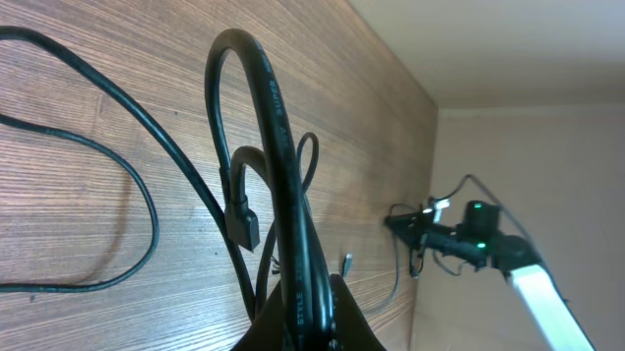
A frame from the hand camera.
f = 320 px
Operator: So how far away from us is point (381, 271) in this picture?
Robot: 0.761 meters
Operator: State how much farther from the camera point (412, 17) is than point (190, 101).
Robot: 0.250 meters
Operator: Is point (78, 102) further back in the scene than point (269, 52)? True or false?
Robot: false
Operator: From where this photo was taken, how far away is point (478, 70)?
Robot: 0.745 meters
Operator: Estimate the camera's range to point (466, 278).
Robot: 0.933 meters
